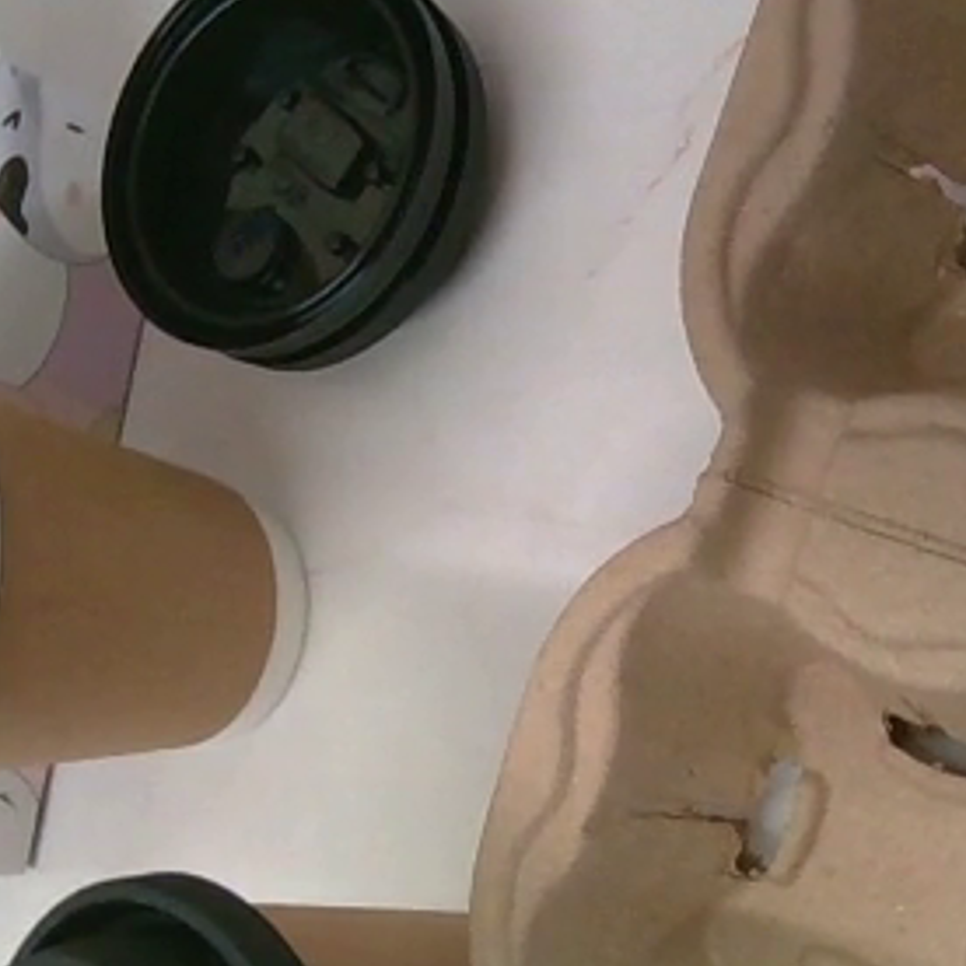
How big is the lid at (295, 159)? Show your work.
True span ≈ 9.1 cm
Opposite edges: (157, 325), (428, 0)
Apparent span = sqrt((428 - 157)^2 + (325 - 0)^2) = 423 px
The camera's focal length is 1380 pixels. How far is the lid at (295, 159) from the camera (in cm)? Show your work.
Distance = focal length * true span / apparent span = 1380 * 9.1 / 423 = 29.7 cm
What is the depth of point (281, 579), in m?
0.322
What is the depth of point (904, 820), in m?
0.227
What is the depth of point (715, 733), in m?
0.230
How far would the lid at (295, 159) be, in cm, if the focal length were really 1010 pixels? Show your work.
Distance = focal length * true span / apparent span = 1010 * 9.1 / 423 = 21.7 cm
